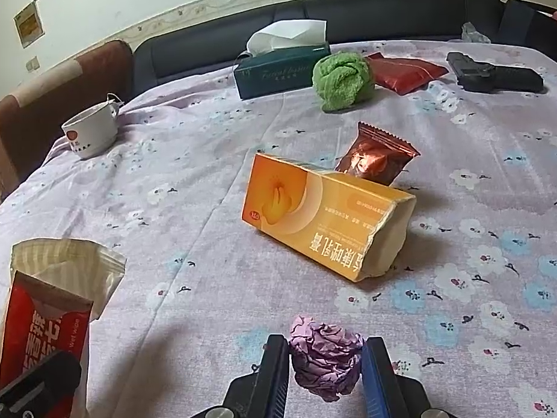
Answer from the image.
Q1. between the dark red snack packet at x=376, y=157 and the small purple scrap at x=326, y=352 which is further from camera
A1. The dark red snack packet.

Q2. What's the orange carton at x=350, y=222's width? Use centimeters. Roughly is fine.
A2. 5 cm.

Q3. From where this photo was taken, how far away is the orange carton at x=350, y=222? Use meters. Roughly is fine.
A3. 0.19 m.

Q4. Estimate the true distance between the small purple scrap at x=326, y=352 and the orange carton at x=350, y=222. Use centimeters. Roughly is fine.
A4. 9 cm.

